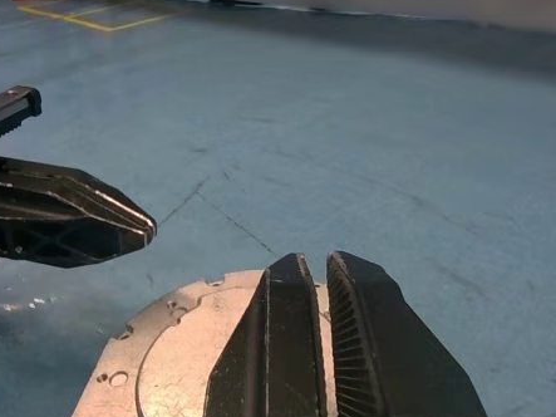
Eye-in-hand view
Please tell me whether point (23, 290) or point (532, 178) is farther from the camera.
point (532, 178)
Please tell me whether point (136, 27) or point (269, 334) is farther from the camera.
point (136, 27)
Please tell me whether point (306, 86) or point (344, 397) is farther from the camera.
point (306, 86)
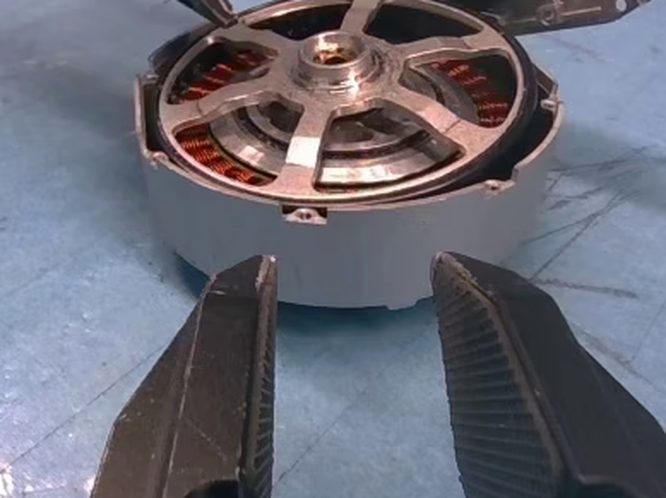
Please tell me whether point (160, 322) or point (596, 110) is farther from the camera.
point (596, 110)
